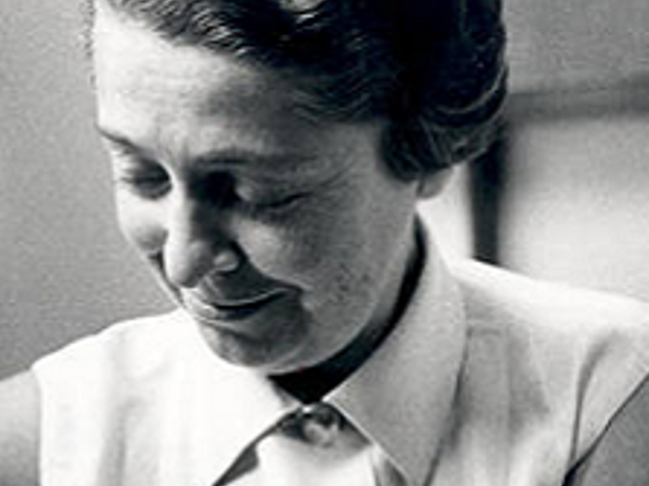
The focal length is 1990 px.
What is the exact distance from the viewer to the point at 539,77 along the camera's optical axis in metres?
1.53

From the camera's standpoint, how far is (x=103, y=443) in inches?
40.5

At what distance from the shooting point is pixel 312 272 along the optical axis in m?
0.88

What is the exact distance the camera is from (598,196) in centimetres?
178

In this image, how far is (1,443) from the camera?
1036mm

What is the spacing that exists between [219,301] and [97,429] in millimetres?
186

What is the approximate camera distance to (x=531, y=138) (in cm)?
181

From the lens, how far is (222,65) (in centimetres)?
83

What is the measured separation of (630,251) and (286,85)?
3.16 feet

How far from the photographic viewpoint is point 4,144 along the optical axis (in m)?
1.42

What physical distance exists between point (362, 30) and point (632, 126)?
95 cm

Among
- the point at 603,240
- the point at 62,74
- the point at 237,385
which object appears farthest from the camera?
the point at 603,240

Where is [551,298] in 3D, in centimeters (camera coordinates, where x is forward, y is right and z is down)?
(103, 12, 3)

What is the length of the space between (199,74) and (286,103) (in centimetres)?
4

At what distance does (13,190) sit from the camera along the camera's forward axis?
1403mm

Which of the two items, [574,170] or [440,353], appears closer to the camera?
[440,353]

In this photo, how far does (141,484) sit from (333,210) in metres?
0.23

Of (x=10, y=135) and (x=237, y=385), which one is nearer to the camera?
(x=237, y=385)

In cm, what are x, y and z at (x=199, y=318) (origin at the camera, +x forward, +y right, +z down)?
(89, -6, 3)

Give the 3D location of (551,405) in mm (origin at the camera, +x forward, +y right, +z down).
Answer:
(979, 110, 79)

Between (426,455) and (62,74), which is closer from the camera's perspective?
(426,455)

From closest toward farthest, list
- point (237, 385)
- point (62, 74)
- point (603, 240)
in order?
point (237, 385)
point (62, 74)
point (603, 240)

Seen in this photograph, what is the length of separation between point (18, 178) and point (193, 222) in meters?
0.59
